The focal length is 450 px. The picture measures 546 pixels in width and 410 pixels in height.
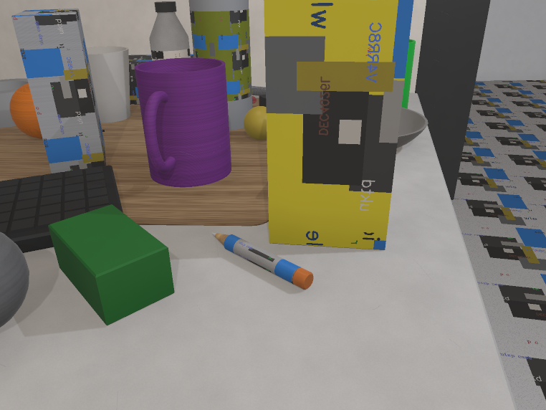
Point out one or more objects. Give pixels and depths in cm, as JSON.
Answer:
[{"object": "cup", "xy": [110, 82], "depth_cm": 62.6}, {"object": "box", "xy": [333, 114], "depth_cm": 29.8}, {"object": "marker", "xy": [266, 260], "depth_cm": 31.1}, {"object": "mug", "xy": [185, 120], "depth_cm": 41.6}]

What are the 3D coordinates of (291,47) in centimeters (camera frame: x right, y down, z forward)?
(1.2, -9.9, 28.2)

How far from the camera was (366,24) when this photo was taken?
27.1 centimetres

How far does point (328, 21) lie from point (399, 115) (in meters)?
0.075

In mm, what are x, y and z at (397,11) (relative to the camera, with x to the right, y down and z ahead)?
(74, -114, 265)

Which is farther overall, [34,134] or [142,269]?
[34,134]

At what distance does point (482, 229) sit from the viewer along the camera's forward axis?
1.643 meters

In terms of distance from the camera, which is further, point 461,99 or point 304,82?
point 461,99

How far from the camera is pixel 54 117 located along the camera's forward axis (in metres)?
0.448

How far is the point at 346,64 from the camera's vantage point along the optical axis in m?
0.282

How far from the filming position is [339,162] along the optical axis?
1.025ft

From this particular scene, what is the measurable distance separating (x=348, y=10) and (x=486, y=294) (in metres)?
1.247

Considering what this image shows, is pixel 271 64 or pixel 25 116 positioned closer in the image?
pixel 271 64

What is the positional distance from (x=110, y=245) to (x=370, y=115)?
187 millimetres

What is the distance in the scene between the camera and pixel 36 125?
0.553 meters

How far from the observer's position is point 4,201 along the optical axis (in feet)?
1.263

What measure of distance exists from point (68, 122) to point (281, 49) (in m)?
0.273

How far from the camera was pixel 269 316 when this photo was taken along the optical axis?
0.276 metres
